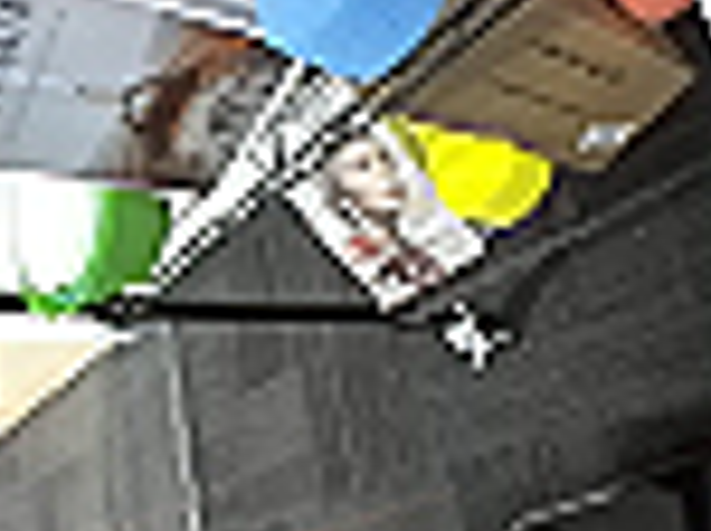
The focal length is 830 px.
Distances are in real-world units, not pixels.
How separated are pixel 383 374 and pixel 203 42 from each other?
0.99 metres

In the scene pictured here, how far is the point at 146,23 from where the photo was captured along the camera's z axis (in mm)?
546

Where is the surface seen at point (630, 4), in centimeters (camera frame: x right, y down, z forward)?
(24.1, -22.9, 70.5)

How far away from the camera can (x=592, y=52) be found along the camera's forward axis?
67.8cm

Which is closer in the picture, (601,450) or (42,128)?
(42,128)

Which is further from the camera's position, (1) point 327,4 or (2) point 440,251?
(2) point 440,251

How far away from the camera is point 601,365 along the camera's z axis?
109.9 cm

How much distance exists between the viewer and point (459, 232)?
96.7 centimetres

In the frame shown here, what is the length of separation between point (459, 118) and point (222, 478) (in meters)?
1.43

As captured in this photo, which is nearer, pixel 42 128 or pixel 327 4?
pixel 327 4

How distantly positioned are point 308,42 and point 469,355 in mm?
823

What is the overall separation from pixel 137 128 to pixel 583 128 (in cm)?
40.0

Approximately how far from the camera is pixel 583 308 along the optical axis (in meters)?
1.14

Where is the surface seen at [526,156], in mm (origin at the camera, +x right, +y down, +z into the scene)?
(172, -110, 821)

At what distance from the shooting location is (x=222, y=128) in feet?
2.05

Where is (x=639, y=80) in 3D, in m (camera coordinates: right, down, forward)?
(0.260, -0.170, 0.734)

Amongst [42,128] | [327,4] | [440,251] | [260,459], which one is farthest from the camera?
[260,459]

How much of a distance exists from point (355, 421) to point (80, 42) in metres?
1.10

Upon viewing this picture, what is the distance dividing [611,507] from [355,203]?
477 millimetres

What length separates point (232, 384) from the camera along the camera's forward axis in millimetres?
1928

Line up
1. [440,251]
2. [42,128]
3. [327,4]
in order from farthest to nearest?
[440,251]
[42,128]
[327,4]

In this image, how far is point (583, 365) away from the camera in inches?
44.34

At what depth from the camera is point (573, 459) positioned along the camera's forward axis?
112.2 cm
